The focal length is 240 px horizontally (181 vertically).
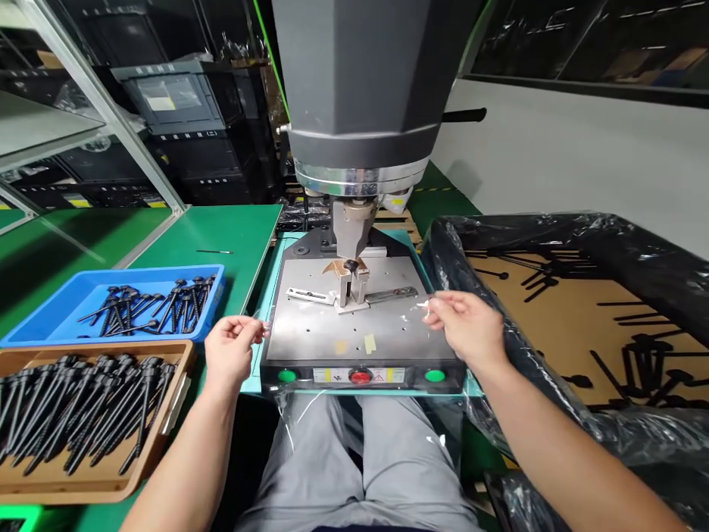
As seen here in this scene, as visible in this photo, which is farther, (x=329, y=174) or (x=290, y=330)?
(x=290, y=330)

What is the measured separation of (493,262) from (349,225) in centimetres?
62.0

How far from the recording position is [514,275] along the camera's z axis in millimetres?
746

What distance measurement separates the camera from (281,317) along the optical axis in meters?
0.519

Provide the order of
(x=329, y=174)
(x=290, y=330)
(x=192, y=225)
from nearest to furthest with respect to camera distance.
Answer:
(x=329, y=174), (x=290, y=330), (x=192, y=225)

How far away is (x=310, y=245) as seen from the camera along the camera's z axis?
0.732 metres

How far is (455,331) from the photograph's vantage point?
0.338 meters

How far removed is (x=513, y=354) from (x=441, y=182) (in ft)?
9.244

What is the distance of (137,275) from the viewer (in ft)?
1.841

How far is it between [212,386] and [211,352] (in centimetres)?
5.4

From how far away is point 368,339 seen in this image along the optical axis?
1.613 feet

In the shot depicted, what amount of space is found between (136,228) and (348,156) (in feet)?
4.626

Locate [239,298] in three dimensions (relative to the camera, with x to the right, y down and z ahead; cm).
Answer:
(-28.9, 10.8, 55.3)

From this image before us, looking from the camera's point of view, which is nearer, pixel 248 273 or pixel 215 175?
pixel 248 273

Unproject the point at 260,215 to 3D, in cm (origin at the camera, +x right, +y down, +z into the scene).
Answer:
(-35.9, -25.3, 85.3)

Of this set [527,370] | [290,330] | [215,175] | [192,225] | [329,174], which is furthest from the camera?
[215,175]

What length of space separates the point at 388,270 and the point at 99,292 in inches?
29.96

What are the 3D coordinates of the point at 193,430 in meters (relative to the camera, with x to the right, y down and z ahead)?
(-0.197, 0.269, 0.262)

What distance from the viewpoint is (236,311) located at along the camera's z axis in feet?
1.719

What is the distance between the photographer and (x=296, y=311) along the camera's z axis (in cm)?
53.3

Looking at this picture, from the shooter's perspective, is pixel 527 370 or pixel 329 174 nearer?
pixel 329 174

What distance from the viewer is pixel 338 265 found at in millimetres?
443

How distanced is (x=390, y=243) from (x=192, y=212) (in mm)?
828
